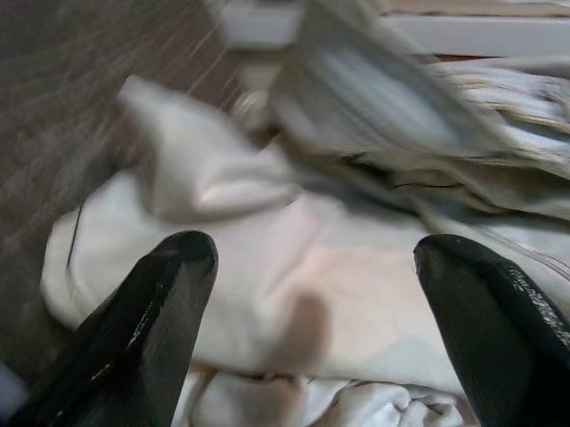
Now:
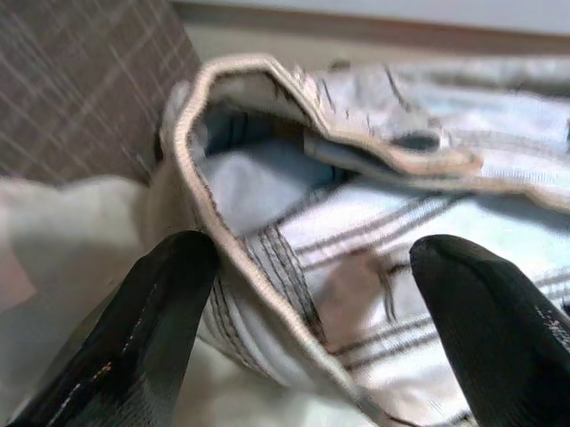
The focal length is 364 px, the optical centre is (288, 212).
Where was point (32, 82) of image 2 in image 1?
[131, 71]
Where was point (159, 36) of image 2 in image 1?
[207, 58]
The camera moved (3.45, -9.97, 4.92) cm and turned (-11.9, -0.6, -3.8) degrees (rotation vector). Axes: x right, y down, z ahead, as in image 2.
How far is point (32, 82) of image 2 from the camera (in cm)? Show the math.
In image 1: (131, 71)
Lens distortion: small
Without the rotation = (131, 71) rotated by (11.9, 0.6, 3.8) degrees = (131, -36)
Parallax in y = -36 − 82 = -118 px
Pixels from centre = -36 − 212 = -248 px
Depth = (focal length × move down − pixels from centre × move ahead) / parallax = (364 × (-9.97) − (-248) × 4.92) / (-118) = (-3629.08 − (-1220.16)) / (-118) = -2408.92 / (-118) = 20.4 cm
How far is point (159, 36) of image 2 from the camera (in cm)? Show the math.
In image 1: (207, 58)
Lens distortion: small
Without the rotation = (207, 58) rotated by (11.9, 0.6, 3.8) degrees = (216, -47)
Parallax in y = -47 − 36 = -83 px
Pixels from centre = -47 − 212 = -259 px
Depth = (focal length × move down − pixels from centre × move ahead) / parallax = (364 × (-9.97) − (-259) × 4.92) / (-83) = (-3629.08 − (-1274.28)) / (-83) = -2354.8 / (-83) = 28.4 cm
